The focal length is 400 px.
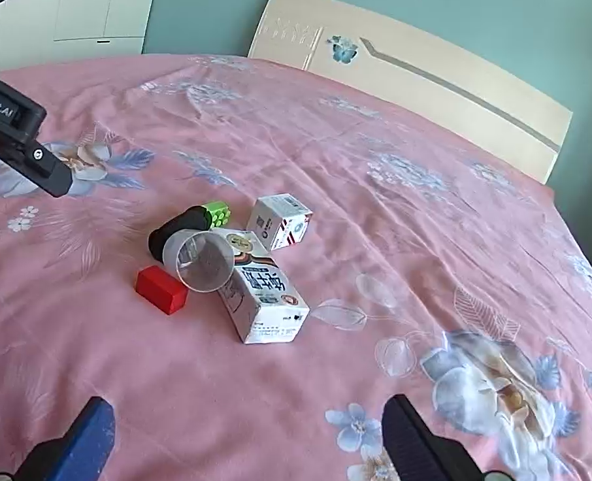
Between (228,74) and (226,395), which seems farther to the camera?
(228,74)

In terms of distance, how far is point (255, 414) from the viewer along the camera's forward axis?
24.6cm

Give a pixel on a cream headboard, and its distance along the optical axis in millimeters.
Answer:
[414, 66], 1918 millimeters

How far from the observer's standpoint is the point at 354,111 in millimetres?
1484

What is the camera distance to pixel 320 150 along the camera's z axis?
82.4 centimetres

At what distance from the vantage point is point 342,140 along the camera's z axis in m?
1.019

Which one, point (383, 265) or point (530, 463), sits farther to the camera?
point (383, 265)

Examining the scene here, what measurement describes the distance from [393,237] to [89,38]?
2.347 meters

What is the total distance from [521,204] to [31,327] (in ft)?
4.691

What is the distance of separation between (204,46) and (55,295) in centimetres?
248.6

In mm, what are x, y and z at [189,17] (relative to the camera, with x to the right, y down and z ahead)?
(-643, -1503, 2295)

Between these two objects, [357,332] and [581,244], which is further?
[581,244]

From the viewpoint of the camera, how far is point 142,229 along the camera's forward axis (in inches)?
15.59

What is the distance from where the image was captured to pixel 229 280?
12.73 inches

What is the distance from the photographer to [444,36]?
1849mm

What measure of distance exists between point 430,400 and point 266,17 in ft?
7.497

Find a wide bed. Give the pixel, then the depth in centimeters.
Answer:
(251, 394), 25.9 centimeters

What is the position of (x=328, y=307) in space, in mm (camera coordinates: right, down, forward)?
(31, 63, 380)

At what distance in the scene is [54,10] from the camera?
1658 mm
